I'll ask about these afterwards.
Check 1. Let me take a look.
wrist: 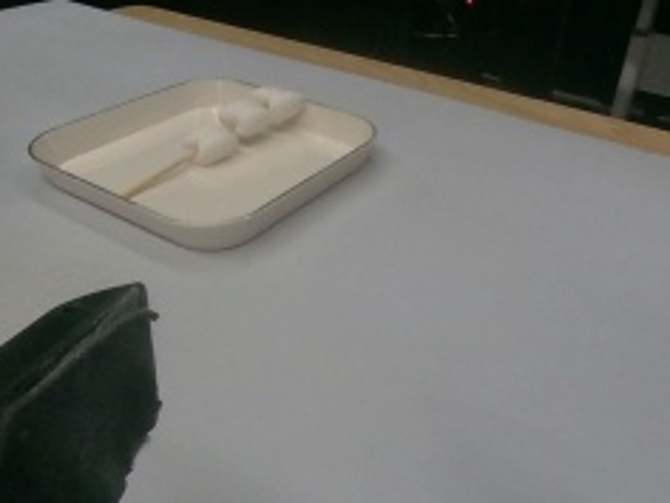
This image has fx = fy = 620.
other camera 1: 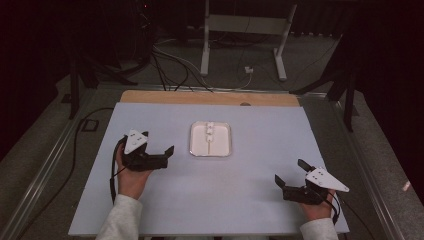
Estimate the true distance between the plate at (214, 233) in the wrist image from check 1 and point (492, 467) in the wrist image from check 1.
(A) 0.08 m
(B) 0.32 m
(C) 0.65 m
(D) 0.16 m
D
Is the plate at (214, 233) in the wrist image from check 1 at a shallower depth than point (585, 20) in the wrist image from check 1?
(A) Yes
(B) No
A
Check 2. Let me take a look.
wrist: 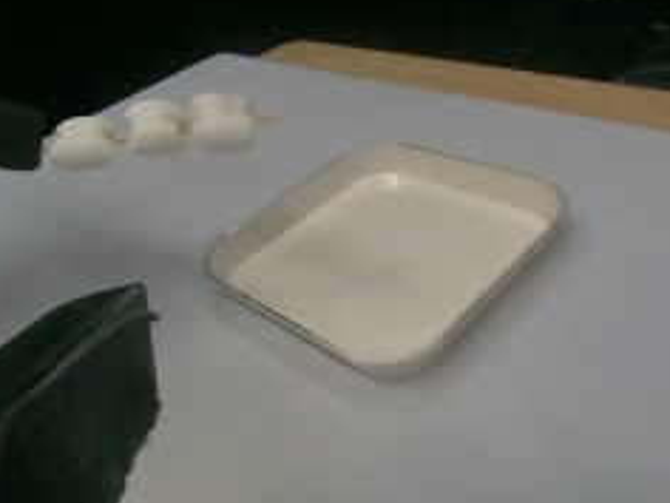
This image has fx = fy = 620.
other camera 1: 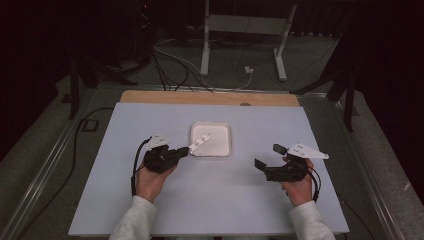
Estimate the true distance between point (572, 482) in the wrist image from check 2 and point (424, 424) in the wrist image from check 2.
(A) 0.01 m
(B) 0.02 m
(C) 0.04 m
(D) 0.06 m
D
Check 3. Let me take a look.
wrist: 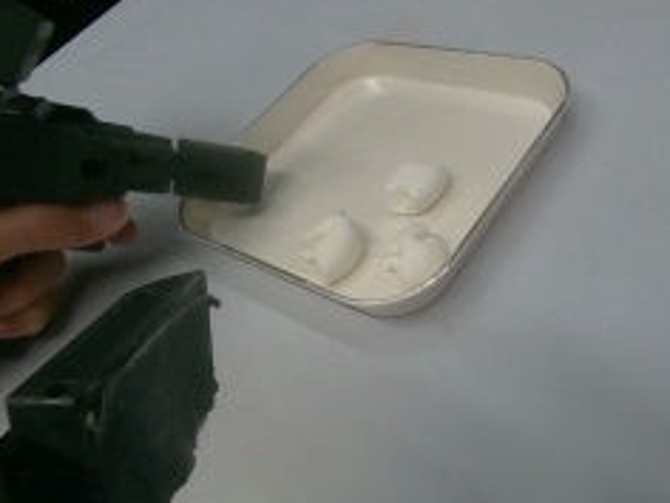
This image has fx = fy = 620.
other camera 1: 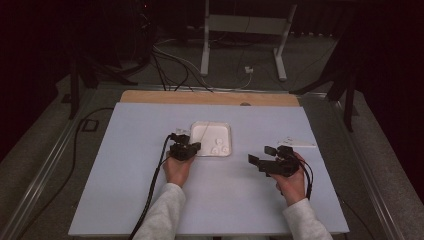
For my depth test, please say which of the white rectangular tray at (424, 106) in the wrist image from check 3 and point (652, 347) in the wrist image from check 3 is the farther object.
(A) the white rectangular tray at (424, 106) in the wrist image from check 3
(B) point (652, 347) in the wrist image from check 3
A
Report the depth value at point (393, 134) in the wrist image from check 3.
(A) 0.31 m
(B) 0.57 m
A
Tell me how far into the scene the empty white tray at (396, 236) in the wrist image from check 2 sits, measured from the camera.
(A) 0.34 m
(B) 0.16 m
A
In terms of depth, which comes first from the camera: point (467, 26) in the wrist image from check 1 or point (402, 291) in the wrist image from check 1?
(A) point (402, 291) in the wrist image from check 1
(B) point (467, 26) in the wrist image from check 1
A
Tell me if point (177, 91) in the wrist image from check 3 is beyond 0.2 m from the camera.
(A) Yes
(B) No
A
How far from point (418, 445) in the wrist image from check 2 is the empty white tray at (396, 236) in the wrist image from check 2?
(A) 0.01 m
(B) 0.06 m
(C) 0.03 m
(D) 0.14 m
D
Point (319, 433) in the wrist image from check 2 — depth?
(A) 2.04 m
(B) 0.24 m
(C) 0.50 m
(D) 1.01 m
B
